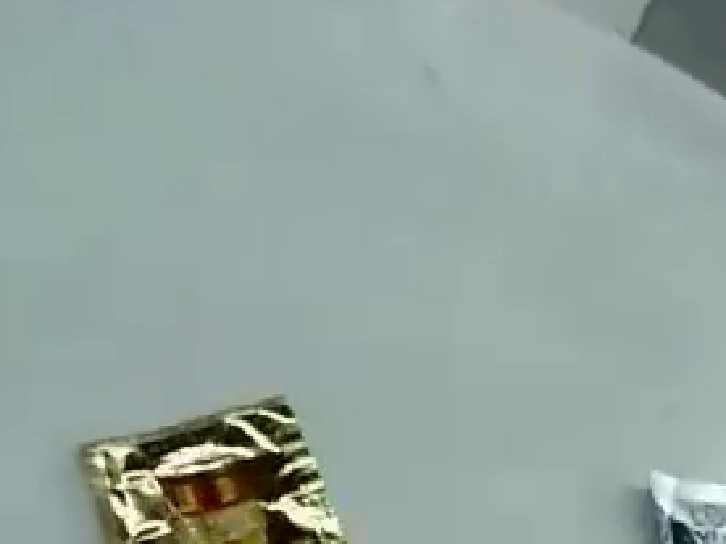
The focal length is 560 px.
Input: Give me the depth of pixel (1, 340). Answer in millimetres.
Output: 152
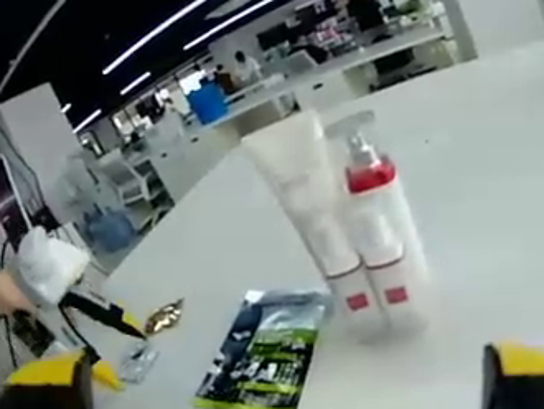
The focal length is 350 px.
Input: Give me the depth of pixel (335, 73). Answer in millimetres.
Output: 2279
